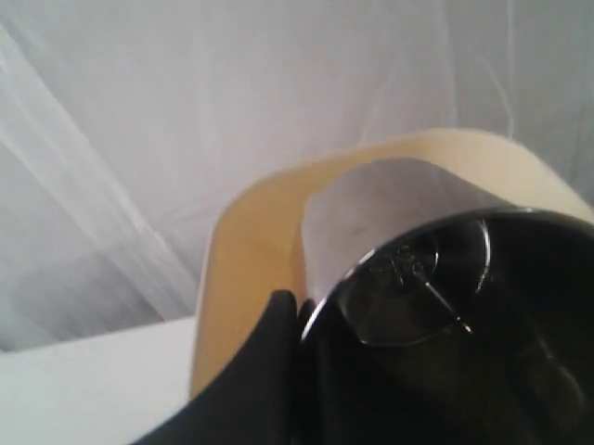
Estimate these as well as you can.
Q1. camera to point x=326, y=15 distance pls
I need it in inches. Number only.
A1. 12.2

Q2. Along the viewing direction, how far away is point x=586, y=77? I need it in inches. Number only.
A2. 13.8

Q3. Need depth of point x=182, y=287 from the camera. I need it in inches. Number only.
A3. 19.1

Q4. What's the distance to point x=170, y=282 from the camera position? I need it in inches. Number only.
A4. 18.8

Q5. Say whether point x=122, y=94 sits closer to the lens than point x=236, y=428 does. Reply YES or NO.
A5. NO.

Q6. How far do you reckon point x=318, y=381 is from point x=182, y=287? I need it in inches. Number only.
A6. 16.9

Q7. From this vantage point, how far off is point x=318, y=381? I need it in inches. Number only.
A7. 3.1

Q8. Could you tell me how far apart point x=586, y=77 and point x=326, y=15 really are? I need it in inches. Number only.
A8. 8.1

